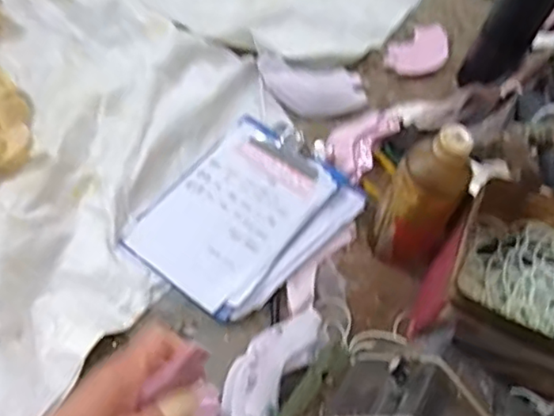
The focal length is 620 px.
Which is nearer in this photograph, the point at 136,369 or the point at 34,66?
the point at 136,369

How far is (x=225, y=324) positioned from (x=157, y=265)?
9.6 centimetres

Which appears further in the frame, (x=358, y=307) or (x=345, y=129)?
(x=345, y=129)

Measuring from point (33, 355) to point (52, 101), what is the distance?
1.108 feet

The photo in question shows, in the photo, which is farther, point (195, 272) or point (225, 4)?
point (225, 4)

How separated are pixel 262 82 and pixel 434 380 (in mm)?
491

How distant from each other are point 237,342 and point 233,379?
0.04 metres

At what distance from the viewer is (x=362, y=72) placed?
2.718ft

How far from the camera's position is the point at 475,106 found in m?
0.78

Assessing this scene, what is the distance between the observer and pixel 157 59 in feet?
2.52

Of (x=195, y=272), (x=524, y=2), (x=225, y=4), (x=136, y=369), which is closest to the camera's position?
(x=136, y=369)

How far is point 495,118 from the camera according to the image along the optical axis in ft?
2.52

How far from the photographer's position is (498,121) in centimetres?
76.7

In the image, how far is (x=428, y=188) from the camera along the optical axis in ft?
1.93

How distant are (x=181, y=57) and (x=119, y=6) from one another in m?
0.12

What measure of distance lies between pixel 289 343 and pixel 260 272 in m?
0.09

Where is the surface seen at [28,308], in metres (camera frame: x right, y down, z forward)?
(-0.241, 0.097, 0.588)

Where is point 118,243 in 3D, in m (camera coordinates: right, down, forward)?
(-0.170, 0.038, 0.657)

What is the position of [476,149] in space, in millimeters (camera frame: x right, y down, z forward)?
(238, -70, 755)

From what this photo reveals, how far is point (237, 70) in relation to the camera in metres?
0.79

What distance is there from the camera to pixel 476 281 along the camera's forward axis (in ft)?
1.92

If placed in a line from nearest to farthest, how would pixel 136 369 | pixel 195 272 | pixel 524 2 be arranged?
pixel 136 369, pixel 195 272, pixel 524 2

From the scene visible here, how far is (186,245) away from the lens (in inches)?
26.18
